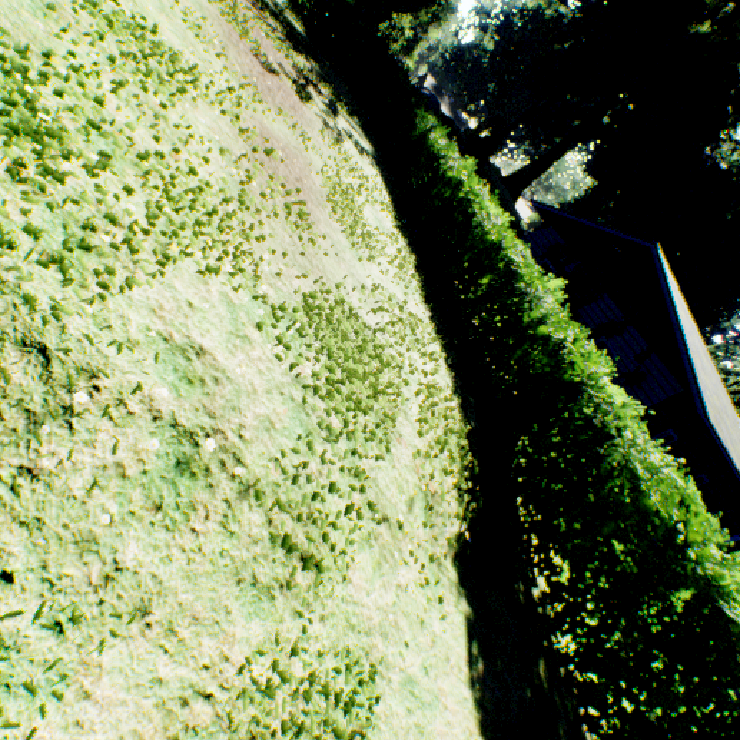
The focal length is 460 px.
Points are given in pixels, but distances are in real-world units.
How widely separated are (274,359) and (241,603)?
221cm

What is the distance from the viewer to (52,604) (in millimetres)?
2870

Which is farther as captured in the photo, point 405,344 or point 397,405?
point 405,344

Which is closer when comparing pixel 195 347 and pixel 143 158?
pixel 195 347

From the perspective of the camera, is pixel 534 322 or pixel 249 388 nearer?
pixel 249 388

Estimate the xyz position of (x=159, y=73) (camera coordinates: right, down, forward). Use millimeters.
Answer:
(-2960, -4171, 6025)

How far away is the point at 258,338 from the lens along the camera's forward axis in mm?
4713

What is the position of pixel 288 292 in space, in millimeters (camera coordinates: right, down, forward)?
(-1027, -983, 5620)

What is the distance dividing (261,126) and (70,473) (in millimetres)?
7344

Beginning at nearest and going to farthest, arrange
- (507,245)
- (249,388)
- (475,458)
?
(249,388) → (475,458) → (507,245)

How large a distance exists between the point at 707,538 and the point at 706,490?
17.3m

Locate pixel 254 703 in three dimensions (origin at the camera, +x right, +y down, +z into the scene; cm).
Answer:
(-89, 252, 366)

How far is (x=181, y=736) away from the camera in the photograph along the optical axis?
10.3 ft

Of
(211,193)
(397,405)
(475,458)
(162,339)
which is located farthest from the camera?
(475,458)

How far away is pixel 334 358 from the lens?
5.63m

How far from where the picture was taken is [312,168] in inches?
365

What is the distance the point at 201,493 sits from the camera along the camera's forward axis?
3658mm

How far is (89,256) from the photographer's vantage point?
3.44m

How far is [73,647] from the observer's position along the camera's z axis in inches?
114

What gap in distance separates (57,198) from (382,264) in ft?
21.7

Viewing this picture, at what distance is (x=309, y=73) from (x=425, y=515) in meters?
14.4

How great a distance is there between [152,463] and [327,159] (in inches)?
363

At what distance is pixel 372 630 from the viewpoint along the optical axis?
493cm
